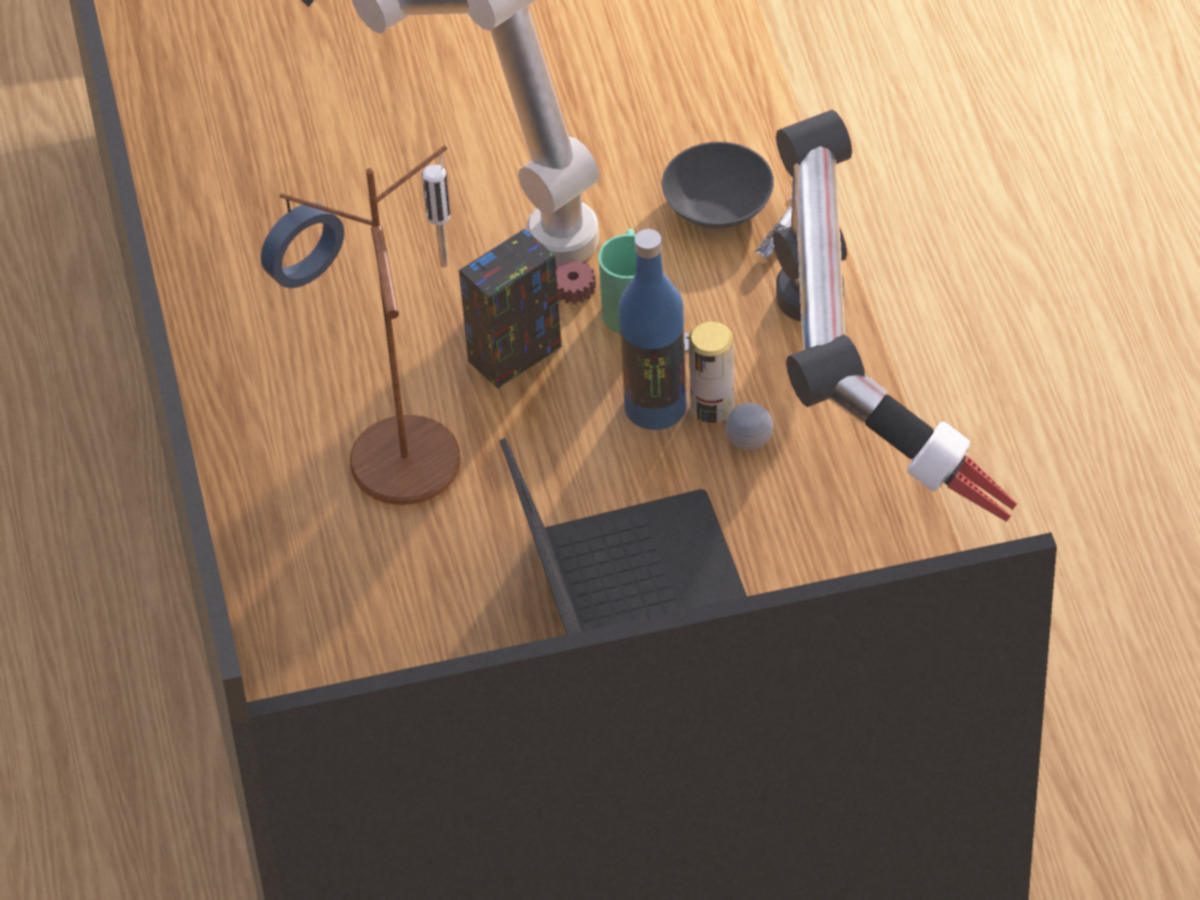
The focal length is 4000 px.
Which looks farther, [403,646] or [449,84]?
[449,84]

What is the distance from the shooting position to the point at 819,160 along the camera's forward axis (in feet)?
15.316

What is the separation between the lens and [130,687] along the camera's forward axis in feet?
18.147

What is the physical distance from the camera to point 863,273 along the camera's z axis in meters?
5.960

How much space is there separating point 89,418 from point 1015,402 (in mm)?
1349

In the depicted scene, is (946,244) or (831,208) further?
(946,244)

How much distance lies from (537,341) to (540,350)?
0.020 m

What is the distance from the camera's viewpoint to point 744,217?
497.1cm

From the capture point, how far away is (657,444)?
480.0 cm

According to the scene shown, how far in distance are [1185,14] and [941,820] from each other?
2.090 metres

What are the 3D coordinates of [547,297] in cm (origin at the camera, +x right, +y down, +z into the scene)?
(-6.3, -18.4, 481.5)

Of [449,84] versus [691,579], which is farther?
[449,84]

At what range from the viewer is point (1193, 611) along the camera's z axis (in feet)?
18.181

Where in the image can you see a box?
[510, 308]

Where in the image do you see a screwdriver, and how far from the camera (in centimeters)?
[437, 205], 450.9 centimeters

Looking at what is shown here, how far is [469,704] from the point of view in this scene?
4201 millimetres

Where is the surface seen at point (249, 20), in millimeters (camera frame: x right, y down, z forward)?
(-463, -568, 5284)

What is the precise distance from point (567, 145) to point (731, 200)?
0.267 metres

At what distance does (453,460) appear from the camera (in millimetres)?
4779
